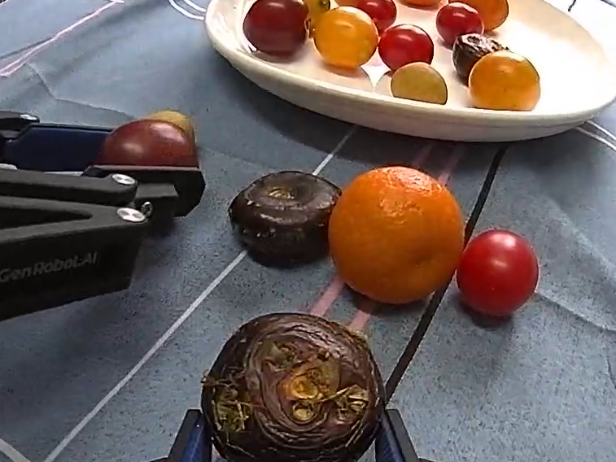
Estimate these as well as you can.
<question>Which would be the incorrect pick if the instruction was 'take the one on the right in this view', the orange at (397,222) or the red tomato at (496,266)?
A: the red tomato
B: the orange</question>
<answer>B</answer>
<question>If the photo is cropped starting at the upper edge, would the red tomato at (496,266) be removed before the dark brown wrinkled fruit at (293,387)?
A: no
B: yes</question>
<answer>B</answer>
<question>If you removed whichever of the orange at (397,222) or the red tomato at (496,266) is further right in the image, which would remain?
A: the red tomato
B: the orange</question>
<answer>B</answer>
